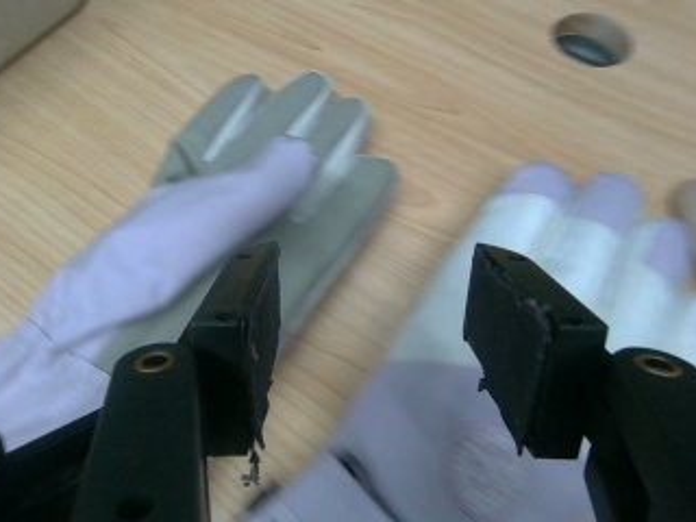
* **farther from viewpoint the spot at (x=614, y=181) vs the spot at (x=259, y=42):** spot at (x=259, y=42)
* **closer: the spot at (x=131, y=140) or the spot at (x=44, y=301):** spot at (x=44, y=301)
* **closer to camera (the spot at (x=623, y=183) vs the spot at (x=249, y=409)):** spot at (x=249, y=409)
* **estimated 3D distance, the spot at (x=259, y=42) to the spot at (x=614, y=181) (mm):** 222
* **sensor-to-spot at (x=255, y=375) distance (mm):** 77
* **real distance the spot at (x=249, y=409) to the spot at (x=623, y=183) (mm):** 203
